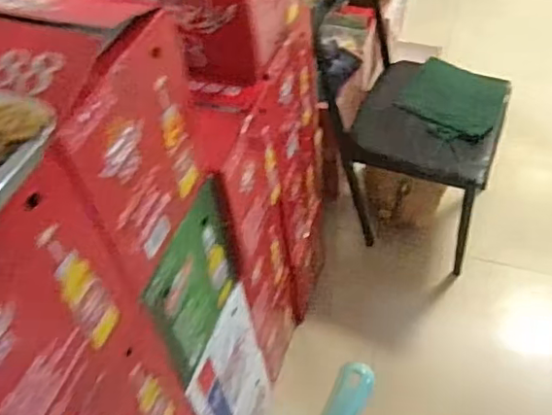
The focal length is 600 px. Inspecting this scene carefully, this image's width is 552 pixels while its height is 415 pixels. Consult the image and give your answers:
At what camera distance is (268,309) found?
130.4 cm

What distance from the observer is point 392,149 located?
1386 millimetres

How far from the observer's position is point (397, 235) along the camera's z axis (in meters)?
1.683

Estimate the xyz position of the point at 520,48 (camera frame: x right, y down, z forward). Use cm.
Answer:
(106.1, -68.9, 246.1)

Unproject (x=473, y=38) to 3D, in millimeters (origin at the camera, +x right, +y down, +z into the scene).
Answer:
(860, -734, 2478)

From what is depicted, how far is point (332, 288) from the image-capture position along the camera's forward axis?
167.9 cm

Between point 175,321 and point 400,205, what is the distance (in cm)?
98.5

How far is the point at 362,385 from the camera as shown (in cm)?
55.4

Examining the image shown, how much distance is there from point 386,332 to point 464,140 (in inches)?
23.56

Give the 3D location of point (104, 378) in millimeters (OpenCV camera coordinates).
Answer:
(-184, 183, 691)

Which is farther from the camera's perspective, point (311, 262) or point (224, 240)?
point (311, 262)

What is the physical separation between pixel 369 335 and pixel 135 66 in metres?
1.237

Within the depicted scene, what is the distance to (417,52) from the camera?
203.7cm

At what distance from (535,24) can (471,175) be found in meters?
1.450

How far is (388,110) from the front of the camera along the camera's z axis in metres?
1.389

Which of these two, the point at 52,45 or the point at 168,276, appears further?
the point at 168,276

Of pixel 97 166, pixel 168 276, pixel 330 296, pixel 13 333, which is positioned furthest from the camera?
pixel 330 296

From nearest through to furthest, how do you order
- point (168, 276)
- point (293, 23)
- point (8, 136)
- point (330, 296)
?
point (8, 136) → point (168, 276) → point (293, 23) → point (330, 296)

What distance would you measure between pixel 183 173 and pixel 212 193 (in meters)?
0.112

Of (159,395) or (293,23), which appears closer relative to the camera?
(159,395)

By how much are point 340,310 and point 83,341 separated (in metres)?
1.117

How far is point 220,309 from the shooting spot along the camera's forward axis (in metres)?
0.994

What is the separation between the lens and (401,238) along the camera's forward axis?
168.1 centimetres
